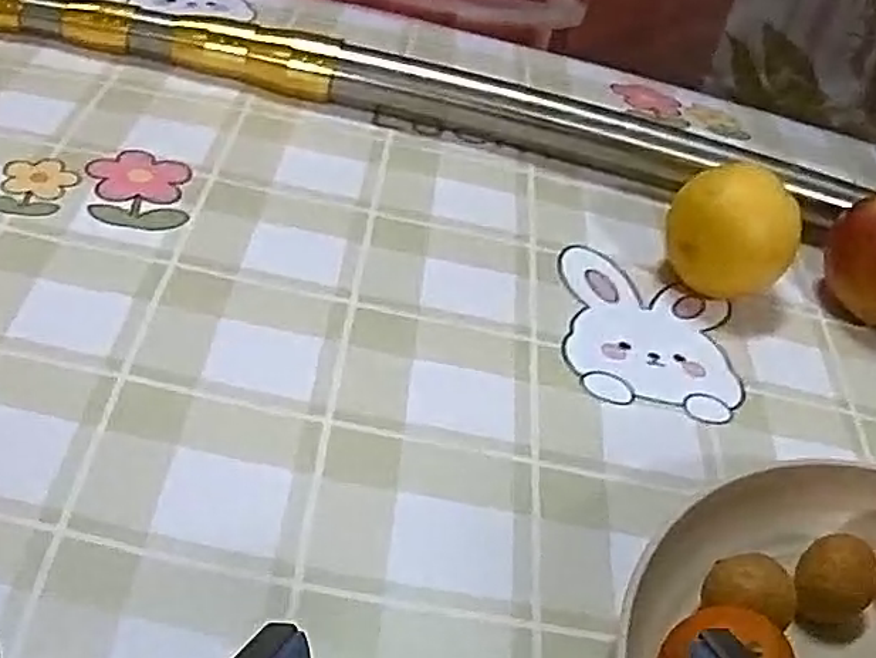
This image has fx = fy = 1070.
From the image, the width of the yellow lemon at pixel (733, 230) is estimated at 57 millimetres.
The tablecloth at pixel (87, 401) has a depth from the camera of 304 millimetres.
The metal pole at pixel (513, 103) sits 475 millimetres from the camera.
